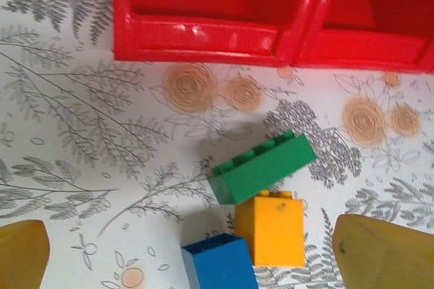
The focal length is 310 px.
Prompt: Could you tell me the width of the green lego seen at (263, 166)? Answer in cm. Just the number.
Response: 2.6

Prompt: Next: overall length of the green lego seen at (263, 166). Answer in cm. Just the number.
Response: 6.9

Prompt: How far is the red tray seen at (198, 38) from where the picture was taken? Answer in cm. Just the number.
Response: 19.4

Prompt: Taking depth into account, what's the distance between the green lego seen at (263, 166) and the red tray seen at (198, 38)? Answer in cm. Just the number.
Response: 8.8

